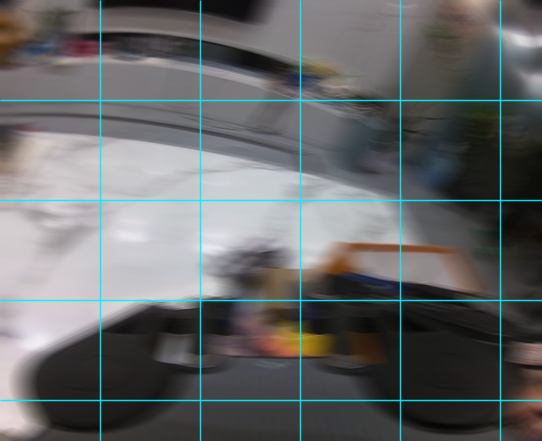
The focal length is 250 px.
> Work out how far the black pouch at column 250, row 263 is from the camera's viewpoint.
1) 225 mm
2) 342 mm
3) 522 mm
2
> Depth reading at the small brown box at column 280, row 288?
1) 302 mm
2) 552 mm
1
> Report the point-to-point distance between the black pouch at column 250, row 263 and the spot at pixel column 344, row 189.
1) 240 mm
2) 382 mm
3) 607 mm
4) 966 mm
2
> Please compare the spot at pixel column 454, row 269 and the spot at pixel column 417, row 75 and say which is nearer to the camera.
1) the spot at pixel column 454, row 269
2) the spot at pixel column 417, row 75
1
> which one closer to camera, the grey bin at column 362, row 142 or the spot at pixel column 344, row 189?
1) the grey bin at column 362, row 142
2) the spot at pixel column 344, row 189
2
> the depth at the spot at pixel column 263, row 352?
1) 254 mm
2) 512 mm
1
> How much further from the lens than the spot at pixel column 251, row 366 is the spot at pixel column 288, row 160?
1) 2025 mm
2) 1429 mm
2
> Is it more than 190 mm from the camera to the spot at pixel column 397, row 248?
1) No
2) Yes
2
